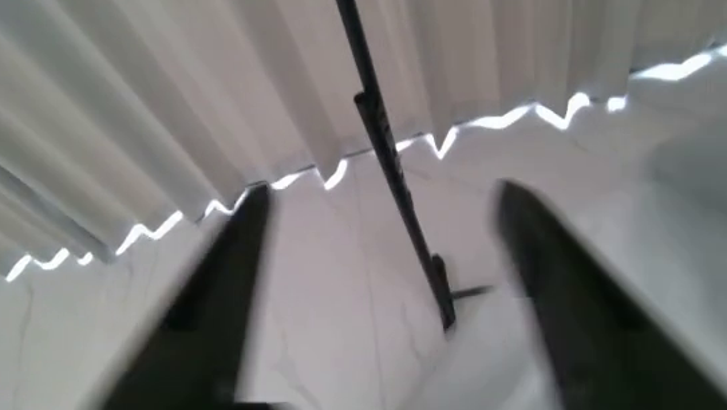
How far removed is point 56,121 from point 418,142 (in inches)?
41.33

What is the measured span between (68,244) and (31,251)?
200 millimetres

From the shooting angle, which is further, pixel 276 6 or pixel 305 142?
pixel 305 142

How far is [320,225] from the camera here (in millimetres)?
1337

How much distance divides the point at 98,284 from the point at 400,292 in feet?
3.358

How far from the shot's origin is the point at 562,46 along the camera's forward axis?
1209 mm

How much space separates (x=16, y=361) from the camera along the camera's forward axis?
1321 millimetres

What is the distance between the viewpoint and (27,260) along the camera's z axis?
152.3 centimetres

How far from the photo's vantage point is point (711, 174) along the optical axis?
44.79 inches

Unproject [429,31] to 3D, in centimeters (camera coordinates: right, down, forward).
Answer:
(17.0, -45.7, 115.8)

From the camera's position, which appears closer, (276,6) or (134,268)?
(276,6)

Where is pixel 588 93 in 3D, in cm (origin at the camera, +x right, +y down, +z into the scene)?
(68.9, -34.5, 136.5)

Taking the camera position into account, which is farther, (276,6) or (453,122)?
(453,122)

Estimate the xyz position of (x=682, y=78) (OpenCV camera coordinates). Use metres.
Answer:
(0.945, -0.377, 1.321)

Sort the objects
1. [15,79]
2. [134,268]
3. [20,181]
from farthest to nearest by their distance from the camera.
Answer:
[134,268] > [20,181] > [15,79]

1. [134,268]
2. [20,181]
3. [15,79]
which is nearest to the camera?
[15,79]

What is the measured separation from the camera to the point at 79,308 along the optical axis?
1381 millimetres

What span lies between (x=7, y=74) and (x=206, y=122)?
0.486 m

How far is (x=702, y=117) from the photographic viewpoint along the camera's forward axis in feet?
4.079

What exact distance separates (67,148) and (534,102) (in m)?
1.412

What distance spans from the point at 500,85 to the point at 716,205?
2.038ft

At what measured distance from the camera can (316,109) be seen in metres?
1.311

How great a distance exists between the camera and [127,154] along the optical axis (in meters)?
1.255
